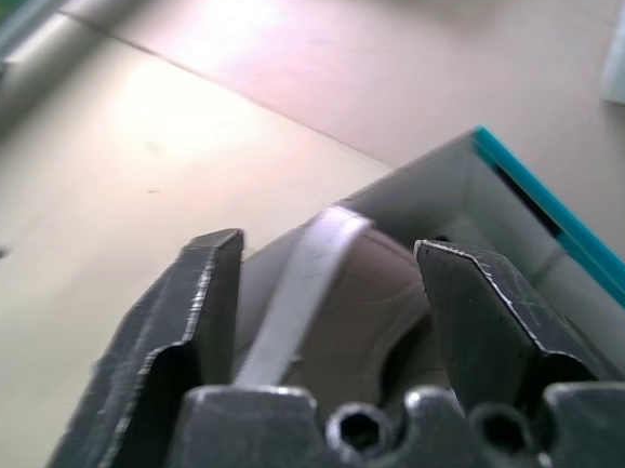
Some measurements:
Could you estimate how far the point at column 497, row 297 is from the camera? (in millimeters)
70
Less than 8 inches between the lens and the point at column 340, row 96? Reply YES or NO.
NO
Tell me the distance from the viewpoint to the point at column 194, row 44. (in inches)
17.0
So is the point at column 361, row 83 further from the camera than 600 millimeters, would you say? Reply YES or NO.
NO
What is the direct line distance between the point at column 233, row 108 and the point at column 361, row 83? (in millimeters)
118
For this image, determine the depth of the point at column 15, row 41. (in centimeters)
39.5
